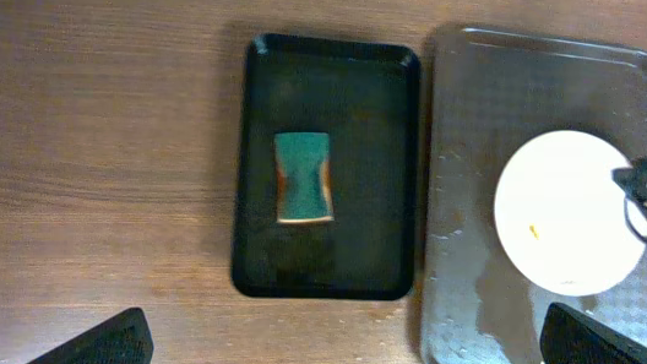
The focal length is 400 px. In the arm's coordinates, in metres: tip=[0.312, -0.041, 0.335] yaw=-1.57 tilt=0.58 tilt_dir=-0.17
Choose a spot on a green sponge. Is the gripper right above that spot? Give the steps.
Green sponge: pixel (300, 147)
Where the gripper would land: (313, 254)
Error right in the image ≈ -0.017 m
Error up in the image ≈ 0.112 m
Image right, in the arm's axes = (cos(yaw), sin(yaw)) = (cos(-1.57), sin(-1.57)) = (0.001, -1.000)
Image up, in the arm's axes = (-sin(yaw), cos(yaw)) = (1.000, 0.001)
Move = error right · image right + error up · image up = -0.017 · (0.001, -1.000) + 0.112 · (1.000, 0.001) = (0.112, 0.017) m
Goal = tip + move = (0.312, -0.041) + (0.112, 0.017) = (0.424, -0.024) m
Distance to move = √(0.112² + 0.017²) = 0.113 m
Lined up (within 0.02 m)? 0.113 ≥ 0.02, so no
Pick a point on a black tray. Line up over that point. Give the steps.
Black tray: pixel (332, 87)
Where the gripper would land: (313, 254)
Error right in the image ≈ 0.017 m
Error up in the image ≈ 0.189 m
Image right, in the arm's axes = (cos(yaw), sin(yaw)) = (cos(-1.57), sin(-1.57)) = (0.001, -1.000)
Image up, in the arm's axes = (-sin(yaw), cos(yaw)) = (1.000, 0.001)
Move = error right · image right + error up · image up = 0.017 · (0.001, -1.000) + 0.189 · (1.000, 0.001) = (0.189, -0.017) m
Goal = tip + move = (0.312, -0.041) + (0.189, -0.017) = (0.501, -0.058) m
Distance to move = √(0.189² + (-0.017)²) = 0.190 m
Lined up before the move (within 0.02 m)? 0.190 ≥ 0.02, so no
